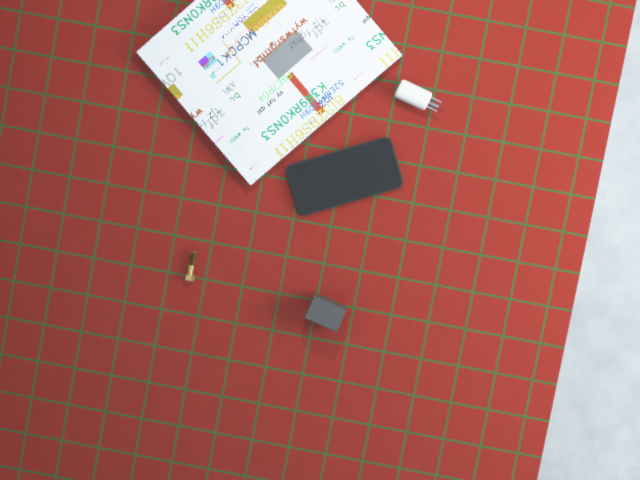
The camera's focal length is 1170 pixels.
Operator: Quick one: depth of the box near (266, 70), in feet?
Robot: 5.0 feet
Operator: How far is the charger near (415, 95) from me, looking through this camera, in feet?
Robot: 5.0 feet
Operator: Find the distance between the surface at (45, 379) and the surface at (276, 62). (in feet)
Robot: 1.7 feet
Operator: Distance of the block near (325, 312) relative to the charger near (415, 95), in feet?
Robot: 1.0 feet
